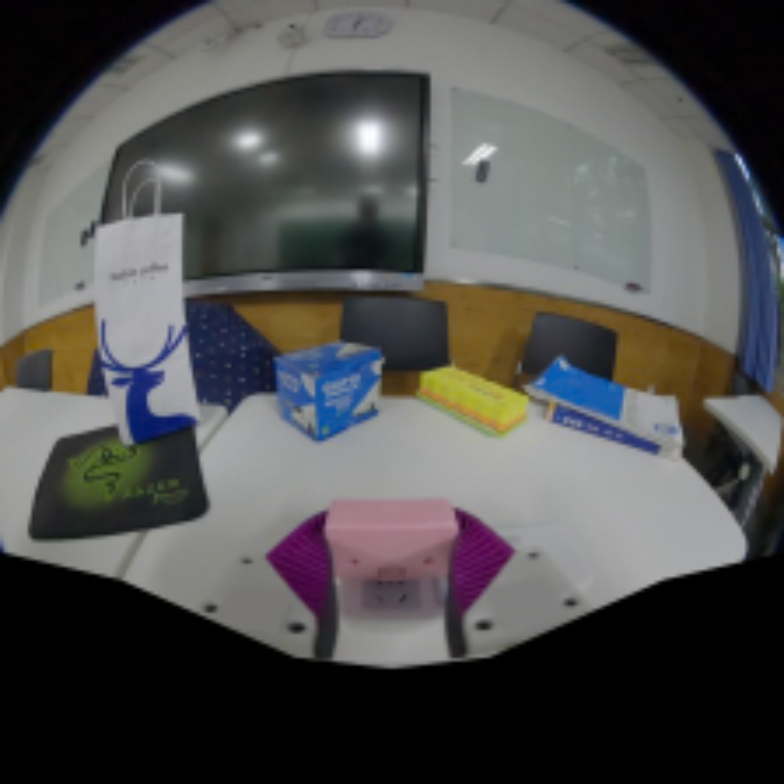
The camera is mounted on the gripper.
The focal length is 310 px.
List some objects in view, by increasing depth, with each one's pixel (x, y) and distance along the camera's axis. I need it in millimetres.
- blue cardboard box: [327, 390]; 339 mm
- blue and white paper pack: [652, 418]; 379 mm
- yellow tissue pack: [484, 404]; 395 mm
- blue cardboard box: [572, 418]; 411 mm
- black chair: [589, 348]; 1127 mm
- glass whiteboard: [526, 183]; 1175 mm
- black chair: [411, 334]; 1185 mm

